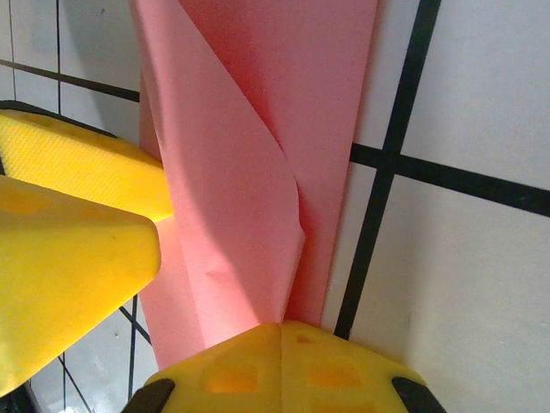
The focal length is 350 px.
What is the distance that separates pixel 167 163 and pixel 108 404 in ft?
0.54

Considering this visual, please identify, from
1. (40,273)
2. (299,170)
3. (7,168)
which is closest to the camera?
(40,273)

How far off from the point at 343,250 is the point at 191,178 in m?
0.05

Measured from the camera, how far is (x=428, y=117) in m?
0.07

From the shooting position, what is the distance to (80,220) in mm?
70

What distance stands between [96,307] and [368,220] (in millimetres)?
61

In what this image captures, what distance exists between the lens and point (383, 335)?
7.6cm

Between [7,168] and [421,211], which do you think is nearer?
[421,211]

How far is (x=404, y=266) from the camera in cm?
7.1

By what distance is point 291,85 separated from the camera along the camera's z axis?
85 millimetres

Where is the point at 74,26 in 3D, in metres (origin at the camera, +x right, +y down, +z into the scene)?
(-0.099, -0.089, 0.171)

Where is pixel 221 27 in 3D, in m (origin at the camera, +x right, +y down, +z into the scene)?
(-0.015, -0.050, 0.097)

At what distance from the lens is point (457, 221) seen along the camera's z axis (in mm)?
63

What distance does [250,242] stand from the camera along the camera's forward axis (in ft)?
0.31

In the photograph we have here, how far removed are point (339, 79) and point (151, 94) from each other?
0.07 metres

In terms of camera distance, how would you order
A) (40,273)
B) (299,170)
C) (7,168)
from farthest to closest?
(7,168) → (299,170) → (40,273)

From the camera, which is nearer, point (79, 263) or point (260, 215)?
point (79, 263)

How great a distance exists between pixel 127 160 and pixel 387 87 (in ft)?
0.28

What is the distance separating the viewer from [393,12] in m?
0.07

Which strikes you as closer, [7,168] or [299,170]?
[299,170]

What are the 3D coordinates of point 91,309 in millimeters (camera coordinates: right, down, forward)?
(-39, 22, 73)

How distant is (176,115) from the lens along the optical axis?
108mm

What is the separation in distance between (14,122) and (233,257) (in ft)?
0.27
